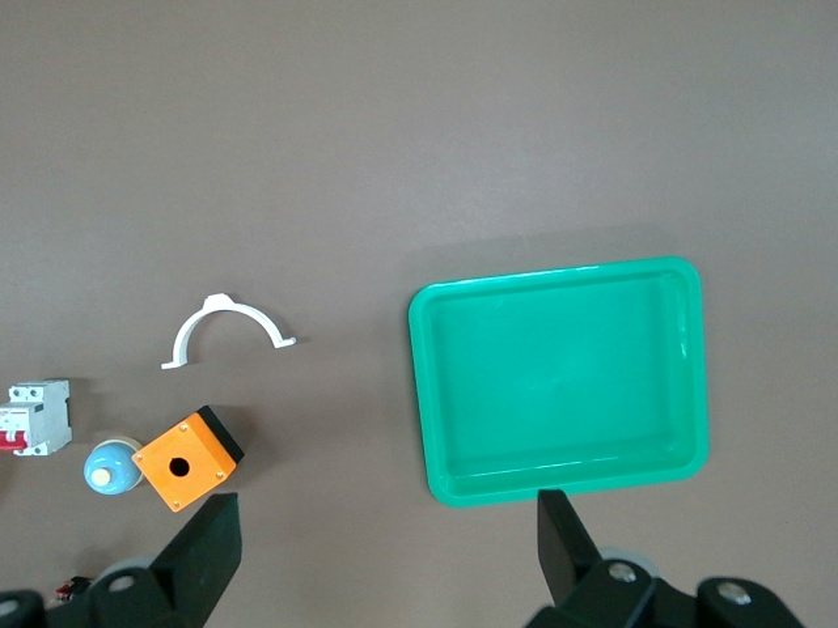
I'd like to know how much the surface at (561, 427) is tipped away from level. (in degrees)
0°.
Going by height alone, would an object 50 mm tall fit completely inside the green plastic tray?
No.
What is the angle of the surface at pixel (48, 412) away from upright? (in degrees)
1°.
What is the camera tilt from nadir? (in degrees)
6°.
